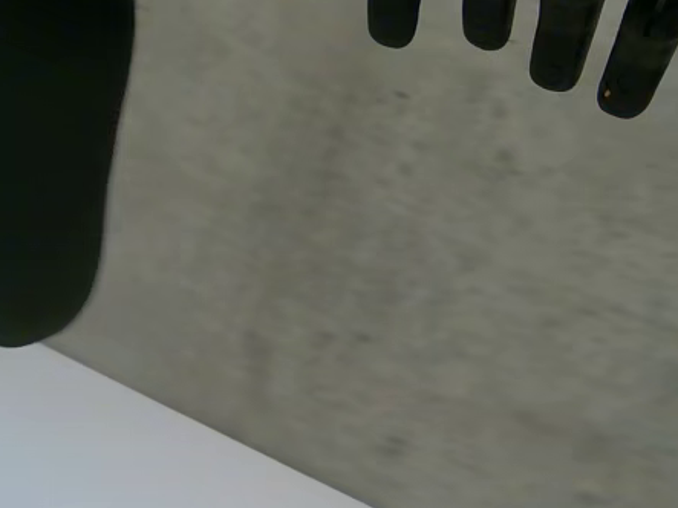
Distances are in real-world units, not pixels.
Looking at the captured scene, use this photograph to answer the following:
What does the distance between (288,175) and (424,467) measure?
35.1cm

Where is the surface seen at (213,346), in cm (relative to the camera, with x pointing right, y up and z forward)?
(-14.2, -10.6, 69.9)

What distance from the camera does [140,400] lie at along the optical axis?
69.8 cm

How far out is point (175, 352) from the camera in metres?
0.710

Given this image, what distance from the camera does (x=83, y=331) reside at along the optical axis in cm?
73.8

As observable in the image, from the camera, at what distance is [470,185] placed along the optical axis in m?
0.627

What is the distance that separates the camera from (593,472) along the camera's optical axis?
60.3cm

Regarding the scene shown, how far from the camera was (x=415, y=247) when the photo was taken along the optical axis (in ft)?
2.107

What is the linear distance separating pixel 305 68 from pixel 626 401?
48.9 cm

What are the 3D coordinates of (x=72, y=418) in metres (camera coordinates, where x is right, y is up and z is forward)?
(-0.260, -0.161, 0.602)

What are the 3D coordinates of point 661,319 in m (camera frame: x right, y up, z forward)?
(0.323, -0.065, 0.583)

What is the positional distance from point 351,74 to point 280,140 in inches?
4.16

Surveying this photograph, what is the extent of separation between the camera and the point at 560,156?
0.604 metres

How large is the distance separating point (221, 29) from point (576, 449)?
0.598 metres

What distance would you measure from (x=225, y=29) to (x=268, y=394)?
415 mm

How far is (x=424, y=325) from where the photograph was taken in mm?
642

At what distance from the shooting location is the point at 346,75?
0.657 m

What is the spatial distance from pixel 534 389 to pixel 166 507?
371mm
